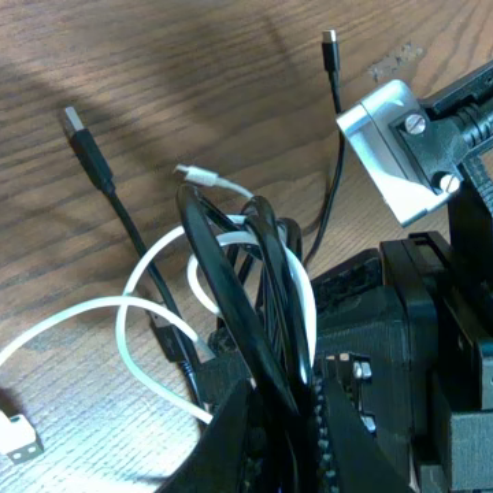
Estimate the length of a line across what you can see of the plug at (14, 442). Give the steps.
Actual size: about 1.9 cm
Edge pixels: (5, 422), (22, 460)
Size in pixels = sqrt((22 - 5)^2 + (460 - 422)^2) = 42 px
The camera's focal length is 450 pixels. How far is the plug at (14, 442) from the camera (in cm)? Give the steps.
Depth = focal length * actual size / size in pixels = 450 * 1.9 / 42 = 20.4 cm
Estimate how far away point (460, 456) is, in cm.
12.1
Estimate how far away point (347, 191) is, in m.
0.331
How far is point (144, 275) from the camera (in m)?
0.240
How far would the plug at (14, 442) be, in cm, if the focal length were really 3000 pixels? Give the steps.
Depth = focal length * actual size / size in pixels = 3000 * 1.9 / 42 = 135.7 cm
